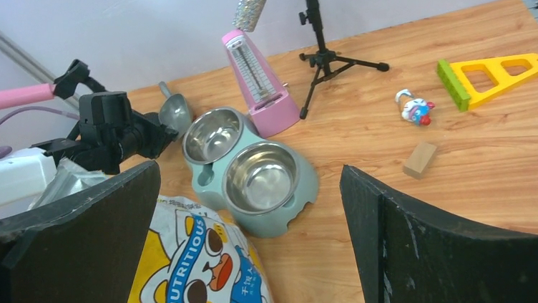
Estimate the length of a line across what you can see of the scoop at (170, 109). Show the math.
Real size ≈ 7.8 cm
Edges: (159, 119), (185, 98)
Size in pixels = √((185 - 159)² + (119 - 98)²) = 33 px
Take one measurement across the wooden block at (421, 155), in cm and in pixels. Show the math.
Real size ≈ 5.5 cm
Edges: (410, 175), (429, 143)
Size in pixels = √((429 - 410)² + (175 - 143)²) = 37 px
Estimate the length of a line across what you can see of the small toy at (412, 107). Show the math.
Real size ≈ 3.7 cm
Edges: (407, 119), (418, 98)
Size in pixels = √((418 - 407)² + (119 - 98)²) = 24 px
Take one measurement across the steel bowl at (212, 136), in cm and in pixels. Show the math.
Real size ≈ 13.1 cm
Edges: (187, 160), (236, 111)
Size in pixels = √((236 - 187)² + (160 - 111)²) = 69 px
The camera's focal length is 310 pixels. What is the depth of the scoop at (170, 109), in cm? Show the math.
Depth = focal length × real size / size in pixels = 310 × 7.8 / 33 = 73.3 cm
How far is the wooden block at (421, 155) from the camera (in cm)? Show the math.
Depth = focal length × real size / size in pixels = 310 × 5.5 / 37 = 46.1 cm
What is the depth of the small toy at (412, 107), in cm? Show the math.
Depth = focal length × real size / size in pixels = 310 × 3.7 / 24 = 47.8 cm
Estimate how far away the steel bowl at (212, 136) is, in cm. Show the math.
Depth = focal length × real size / size in pixels = 310 × 13.1 / 69 = 58.9 cm
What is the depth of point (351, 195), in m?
0.131
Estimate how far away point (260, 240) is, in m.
0.488
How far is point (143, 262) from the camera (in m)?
0.232
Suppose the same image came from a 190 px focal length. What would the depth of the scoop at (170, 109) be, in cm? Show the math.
Depth = focal length × real size / size in pixels = 190 × 7.8 / 33 = 44.9 cm
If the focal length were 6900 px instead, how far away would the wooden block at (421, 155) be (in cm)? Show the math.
Depth = focal length × real size / size in pixels = 6900 × 5.5 / 37 = 1025.7 cm
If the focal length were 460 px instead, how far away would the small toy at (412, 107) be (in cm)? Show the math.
Depth = focal length × real size / size in pixels = 460 × 3.7 / 24 = 70.9 cm
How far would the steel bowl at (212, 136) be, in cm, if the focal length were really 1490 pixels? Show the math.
Depth = focal length × real size / size in pixels = 1490 × 13.1 / 69 = 282.9 cm
